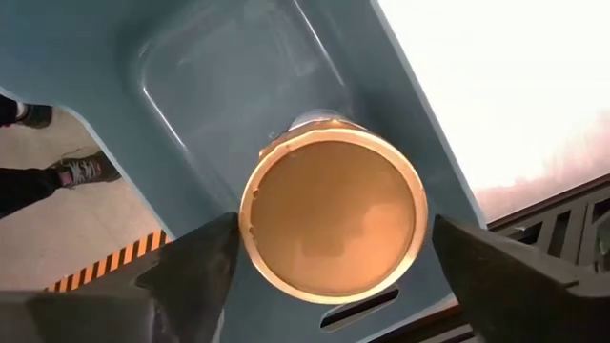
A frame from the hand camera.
Operator: What depth does the camera see the tan-lidded jar located at 331,218 at? Tell me briefly.
Robot: The camera is separated from the tan-lidded jar located at 331,218 by 101 mm.
Operator: Checking: how far is point 238,127 from my camera right now? Tell me briefly.
Robot: From the viewpoint of this photo, point 238,127 is 201 mm away.
Operator: which is nearer, point 341,88 or point 354,290
Tell me briefly.
Robot: Of point 341,88 and point 354,290, the camera is closer to point 354,290.
Operator: How far away does point 344,168 sit from the point where this was shot? Tell me briefly.
Robot: The distance between the lens and point 344,168 is 95 mm.
Operator: Depth-wise, which is further back, point 419,195 or point 48,67? Tell me briefly.
Robot: Comparing how far point 419,195 and point 48,67 are from the camera, the farther is point 48,67.
